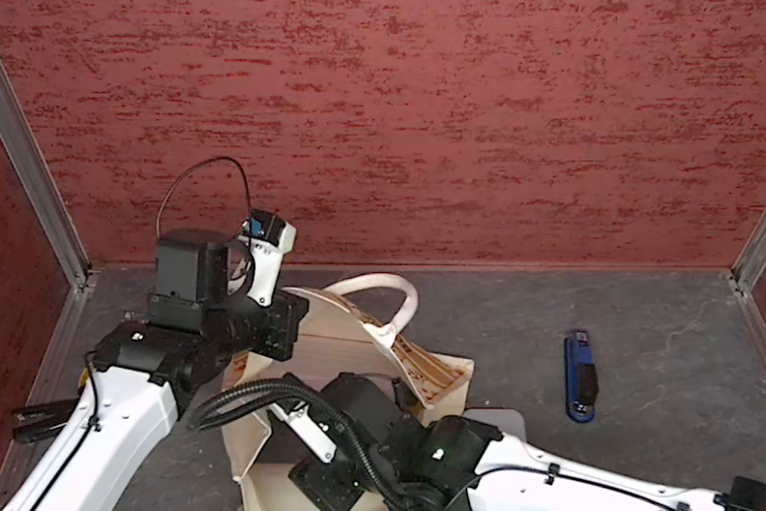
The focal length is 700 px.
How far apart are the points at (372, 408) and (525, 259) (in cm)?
73.1
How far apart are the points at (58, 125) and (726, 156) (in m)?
1.020
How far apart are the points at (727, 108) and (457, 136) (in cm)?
39.3
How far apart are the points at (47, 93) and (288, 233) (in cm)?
53.7
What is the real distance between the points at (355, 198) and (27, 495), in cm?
77.8
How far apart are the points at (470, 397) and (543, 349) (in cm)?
17.3
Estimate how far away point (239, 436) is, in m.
0.879
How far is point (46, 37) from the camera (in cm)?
93.9
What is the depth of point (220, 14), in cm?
90.9
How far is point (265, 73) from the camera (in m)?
0.968
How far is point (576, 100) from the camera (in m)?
1.001
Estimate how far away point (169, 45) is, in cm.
94.1
